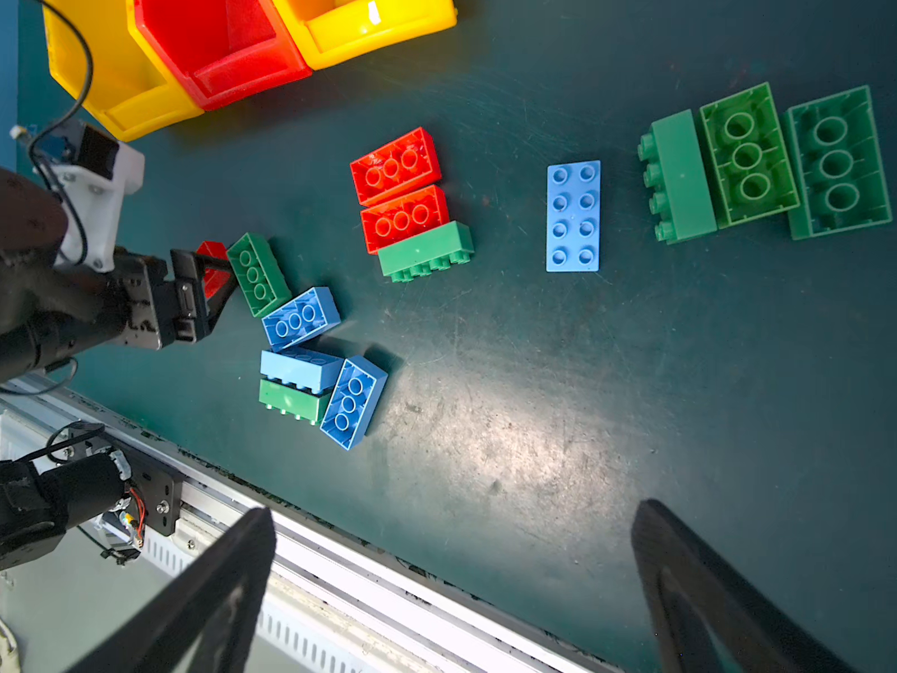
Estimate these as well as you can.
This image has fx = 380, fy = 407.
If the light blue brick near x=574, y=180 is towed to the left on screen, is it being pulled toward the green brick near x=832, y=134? no
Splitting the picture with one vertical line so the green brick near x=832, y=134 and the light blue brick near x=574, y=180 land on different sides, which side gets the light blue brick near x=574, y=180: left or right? left
